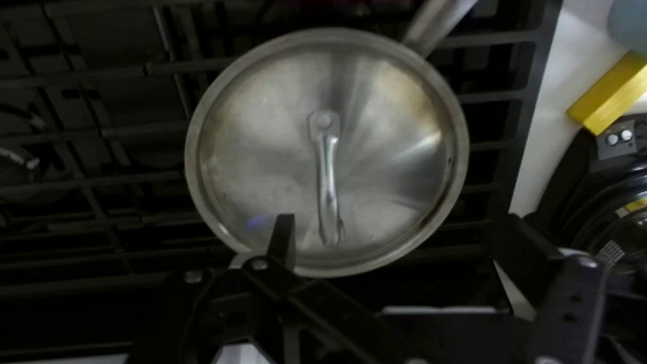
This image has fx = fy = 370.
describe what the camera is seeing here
A round metal lid with a bar handle sits on a pan over dark grates, with black gripper parts along the bottom and a yellow object and some black items on a white surface at the right.
Is the surface at (89, 155) out past 200 mm from the camera? Write 1 for yes and 0 for no.
1
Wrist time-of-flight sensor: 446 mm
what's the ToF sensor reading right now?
The time-of-flight sensor reads 446 mm.
Check whether the surface at (603, 228) lies at a greater depth than the steel lid at (263, 161). Write 1 for yes and 0 for no.
1
Taking depth into account, what's the distance between the surface at (89, 155) and the steel lid at (263, 161) in millimetres?
Roughly 233 mm
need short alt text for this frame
Wrist-cam view of a lidded metal pan on a black grate.
